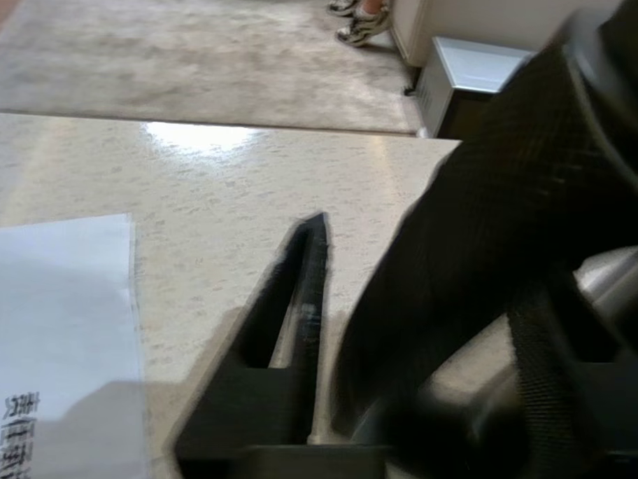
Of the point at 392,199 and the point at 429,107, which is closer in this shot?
the point at 392,199

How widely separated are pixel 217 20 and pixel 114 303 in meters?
2.247

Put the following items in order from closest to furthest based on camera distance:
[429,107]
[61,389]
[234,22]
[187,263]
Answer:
[61,389], [187,263], [429,107], [234,22]

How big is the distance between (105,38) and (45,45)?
21.2 centimetres

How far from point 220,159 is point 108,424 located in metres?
0.165

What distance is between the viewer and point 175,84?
1788 millimetres

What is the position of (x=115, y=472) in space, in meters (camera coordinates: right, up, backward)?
(-0.071, -0.083, -0.166)

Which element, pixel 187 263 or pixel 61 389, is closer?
pixel 61 389

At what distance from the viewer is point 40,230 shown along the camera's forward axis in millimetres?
229

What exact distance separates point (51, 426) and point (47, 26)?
2211mm

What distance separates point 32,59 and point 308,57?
104.5 cm

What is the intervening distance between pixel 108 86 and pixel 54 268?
5.672 ft

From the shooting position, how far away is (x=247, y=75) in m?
1.892

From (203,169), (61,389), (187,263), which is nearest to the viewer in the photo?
(61,389)

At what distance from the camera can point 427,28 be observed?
5.466 ft

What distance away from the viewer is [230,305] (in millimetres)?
219

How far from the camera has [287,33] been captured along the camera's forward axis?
2167 mm

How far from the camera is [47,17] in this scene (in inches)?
77.57

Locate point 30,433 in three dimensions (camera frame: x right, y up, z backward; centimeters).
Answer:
(-10.3, -7.0, -17.3)

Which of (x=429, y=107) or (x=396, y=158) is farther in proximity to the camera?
(x=429, y=107)

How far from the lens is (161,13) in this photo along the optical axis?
2128 mm

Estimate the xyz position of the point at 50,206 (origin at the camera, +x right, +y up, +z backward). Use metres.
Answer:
(-0.132, 0.016, -0.239)

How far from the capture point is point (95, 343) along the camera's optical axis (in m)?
0.196
